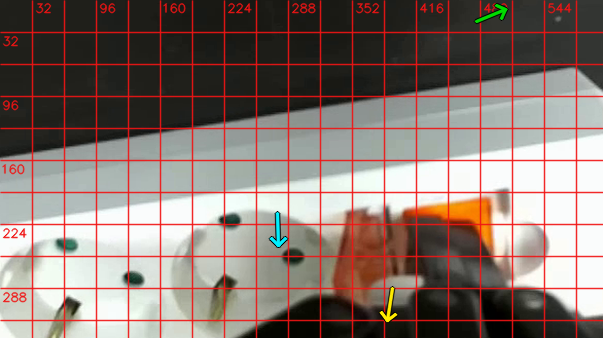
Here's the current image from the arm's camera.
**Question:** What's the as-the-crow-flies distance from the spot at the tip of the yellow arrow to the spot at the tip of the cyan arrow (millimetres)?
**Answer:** about 67 millimetres

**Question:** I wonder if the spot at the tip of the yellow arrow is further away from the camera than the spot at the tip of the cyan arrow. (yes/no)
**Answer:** no

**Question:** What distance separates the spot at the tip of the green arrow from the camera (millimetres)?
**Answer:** about 184 millimetres

